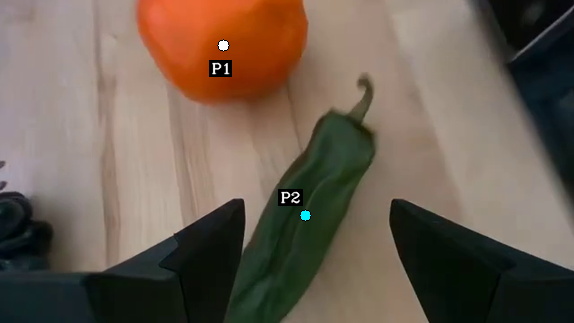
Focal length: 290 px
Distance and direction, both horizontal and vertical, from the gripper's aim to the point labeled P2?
0.3 cm to the left / 0.7 cm down.
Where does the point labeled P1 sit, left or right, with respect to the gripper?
Left.
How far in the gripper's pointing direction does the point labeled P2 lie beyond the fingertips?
1.2 cm.
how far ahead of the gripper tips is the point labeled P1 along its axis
2.7 cm.
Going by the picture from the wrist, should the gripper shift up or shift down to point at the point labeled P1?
Up.
